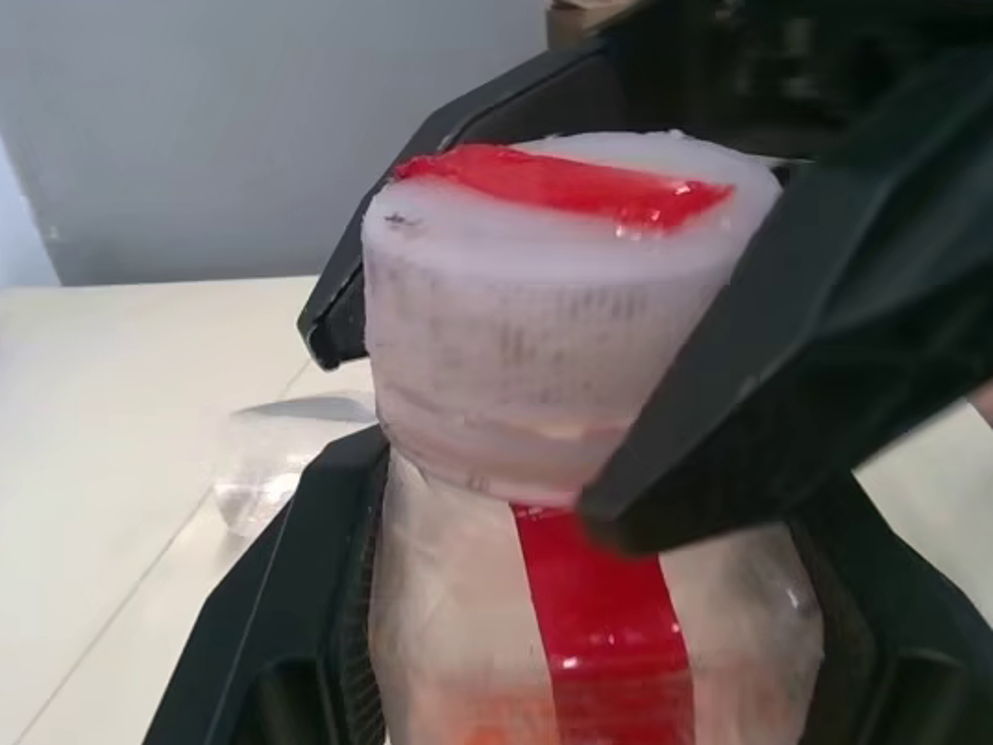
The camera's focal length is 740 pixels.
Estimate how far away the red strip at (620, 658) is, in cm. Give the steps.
Physical size ≈ 1.1 cm
Opposite edges: (550, 671), (685, 646)
Apparent size = √((685 - 550)² + (671 - 646)²) = 137 px
Depth = focal length · physical size / apparent size = 740 · 1.1 / 137 = 5.9 cm
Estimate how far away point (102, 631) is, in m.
0.30
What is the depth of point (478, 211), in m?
0.06
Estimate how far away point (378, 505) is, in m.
0.07
